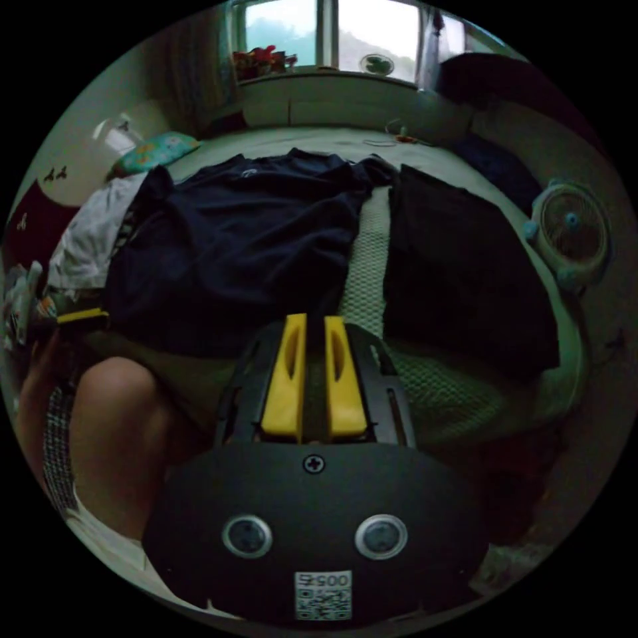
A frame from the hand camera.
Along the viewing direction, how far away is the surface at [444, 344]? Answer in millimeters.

184

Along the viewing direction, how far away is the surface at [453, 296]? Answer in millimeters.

182

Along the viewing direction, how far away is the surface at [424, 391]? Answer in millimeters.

179

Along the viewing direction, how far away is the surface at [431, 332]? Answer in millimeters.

184

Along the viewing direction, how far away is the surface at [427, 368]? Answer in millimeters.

183

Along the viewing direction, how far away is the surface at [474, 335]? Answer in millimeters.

178

